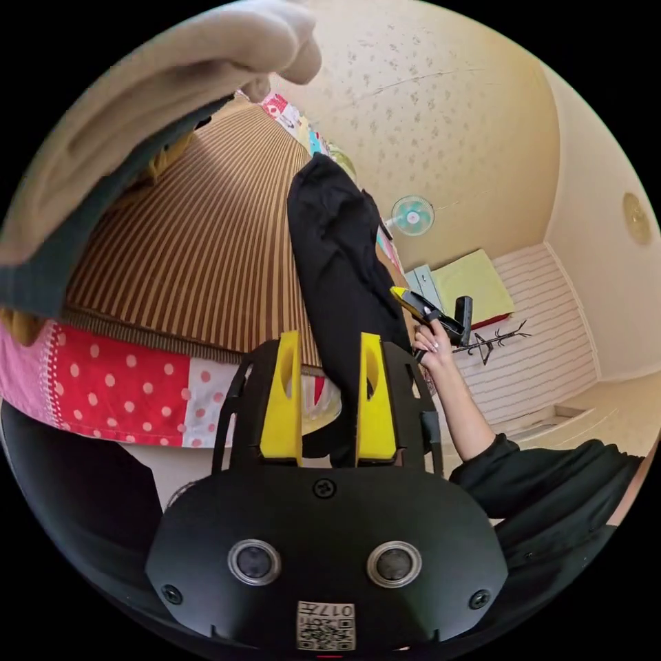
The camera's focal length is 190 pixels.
Weighing the spot at 250,273 against the spot at 167,348 for camera distance, the nearer is the spot at 167,348.
Comparing the spot at 213,401 and the spot at 295,227, the smaller distance from the camera belongs to the spot at 213,401.
The camera is separated from the spot at 275,187 by 31 centimetres.
The actual distance between the spot at 250,273 and the spot at 295,227 is close to 13 centimetres.
